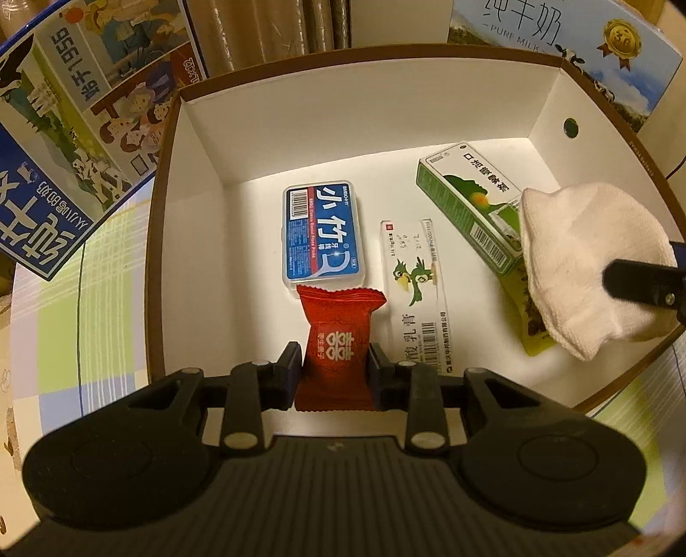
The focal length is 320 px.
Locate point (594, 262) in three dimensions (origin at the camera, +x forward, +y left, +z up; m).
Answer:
(0.113, -0.122, 0.005)

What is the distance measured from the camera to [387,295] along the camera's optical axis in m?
0.209

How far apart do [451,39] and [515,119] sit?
6.06 inches

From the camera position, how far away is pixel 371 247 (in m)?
0.248

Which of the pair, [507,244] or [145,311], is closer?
[145,311]

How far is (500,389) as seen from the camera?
82 millimetres

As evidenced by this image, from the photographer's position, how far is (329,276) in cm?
20.9

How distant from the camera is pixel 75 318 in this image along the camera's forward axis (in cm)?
23.6

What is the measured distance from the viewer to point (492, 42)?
10.98 inches

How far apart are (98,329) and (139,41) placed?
26.0cm

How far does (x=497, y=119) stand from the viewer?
0.874ft

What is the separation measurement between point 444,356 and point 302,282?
0.104m

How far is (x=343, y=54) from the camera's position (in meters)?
0.188

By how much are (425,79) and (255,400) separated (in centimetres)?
24.9

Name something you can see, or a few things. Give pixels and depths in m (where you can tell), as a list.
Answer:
- green oral-spray box (467,201): 0.224 m
- blue milk carton (73,128)
- red candy packet (335,339): 0.144 m
- yellow-green sachet (534,325): 0.200 m
- blue floss-pick case (323,233): 0.222 m
- white ointment box (414,282): 0.210 m

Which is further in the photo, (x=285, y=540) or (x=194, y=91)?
(x=194, y=91)

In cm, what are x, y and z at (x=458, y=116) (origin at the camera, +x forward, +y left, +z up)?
(25.9, -11.5, 14.5)
